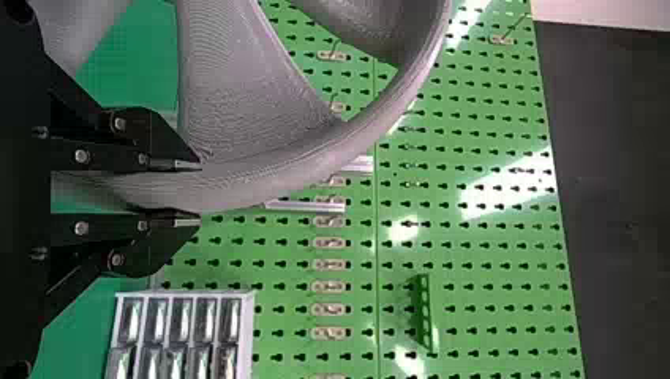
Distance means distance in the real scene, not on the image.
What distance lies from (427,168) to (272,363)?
59.5 cm

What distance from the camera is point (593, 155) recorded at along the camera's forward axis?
1.027m

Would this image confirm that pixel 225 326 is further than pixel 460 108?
No

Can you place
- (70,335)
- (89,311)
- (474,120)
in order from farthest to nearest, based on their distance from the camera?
1. (474,120)
2. (89,311)
3. (70,335)

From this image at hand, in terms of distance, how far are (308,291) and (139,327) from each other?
1.109 ft

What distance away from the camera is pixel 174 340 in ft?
1.918

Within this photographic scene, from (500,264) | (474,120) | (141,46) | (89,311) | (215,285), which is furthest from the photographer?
(474,120)

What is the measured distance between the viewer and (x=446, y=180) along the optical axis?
0.881 m

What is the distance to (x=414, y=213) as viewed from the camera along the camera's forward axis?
2.789ft

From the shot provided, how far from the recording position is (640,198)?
101.8 cm

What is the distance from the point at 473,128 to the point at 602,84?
21.06 inches

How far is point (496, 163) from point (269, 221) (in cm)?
61.4

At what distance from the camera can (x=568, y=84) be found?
3.491 feet

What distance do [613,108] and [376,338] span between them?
1032mm

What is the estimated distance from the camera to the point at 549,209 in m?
0.896

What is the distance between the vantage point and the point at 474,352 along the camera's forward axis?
81.1 cm

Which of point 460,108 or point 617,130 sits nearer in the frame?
point 460,108

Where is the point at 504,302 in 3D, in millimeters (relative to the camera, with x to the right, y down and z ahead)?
(408, 267, 824)

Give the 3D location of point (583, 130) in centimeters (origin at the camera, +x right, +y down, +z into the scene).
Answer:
(76.1, -19.2, 104.0)

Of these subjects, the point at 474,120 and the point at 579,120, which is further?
the point at 579,120

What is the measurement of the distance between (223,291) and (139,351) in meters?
0.176

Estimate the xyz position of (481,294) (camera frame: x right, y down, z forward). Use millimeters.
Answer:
(349, 247, 822)

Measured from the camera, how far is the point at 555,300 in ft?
2.753
